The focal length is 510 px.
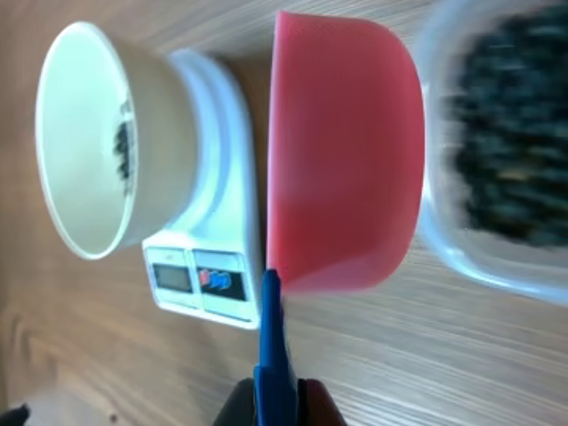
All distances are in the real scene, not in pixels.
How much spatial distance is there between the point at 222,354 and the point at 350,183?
365 mm

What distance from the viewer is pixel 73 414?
75.3 centimetres

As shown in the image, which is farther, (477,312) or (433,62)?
(477,312)

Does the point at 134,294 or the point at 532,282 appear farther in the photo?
the point at 134,294

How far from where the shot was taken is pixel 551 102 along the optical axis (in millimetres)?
186

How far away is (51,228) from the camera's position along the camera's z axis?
2.380 ft

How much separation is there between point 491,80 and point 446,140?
2.9 centimetres

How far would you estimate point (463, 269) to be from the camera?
19.3 centimetres

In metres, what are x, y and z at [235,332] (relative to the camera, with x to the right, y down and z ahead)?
(-0.041, 0.101, 0.431)

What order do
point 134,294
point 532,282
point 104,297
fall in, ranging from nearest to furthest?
point 532,282
point 134,294
point 104,297

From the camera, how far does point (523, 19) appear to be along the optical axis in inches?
7.50

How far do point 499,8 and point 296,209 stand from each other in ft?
0.432

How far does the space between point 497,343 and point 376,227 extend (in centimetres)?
18.5

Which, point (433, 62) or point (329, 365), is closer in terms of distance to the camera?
point (433, 62)

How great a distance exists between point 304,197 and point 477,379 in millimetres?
213

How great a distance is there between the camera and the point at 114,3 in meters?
0.516

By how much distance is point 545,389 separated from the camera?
250mm

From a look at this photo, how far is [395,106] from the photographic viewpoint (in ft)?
0.383

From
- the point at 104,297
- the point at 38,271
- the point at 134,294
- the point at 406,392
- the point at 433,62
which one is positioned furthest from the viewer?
the point at 38,271

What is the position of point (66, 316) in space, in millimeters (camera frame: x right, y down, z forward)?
(-308, 147, 719)

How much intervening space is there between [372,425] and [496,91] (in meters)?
0.232

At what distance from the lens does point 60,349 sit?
0.758m

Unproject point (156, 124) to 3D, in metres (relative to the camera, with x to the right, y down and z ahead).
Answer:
(-0.081, -0.056, 0.325)
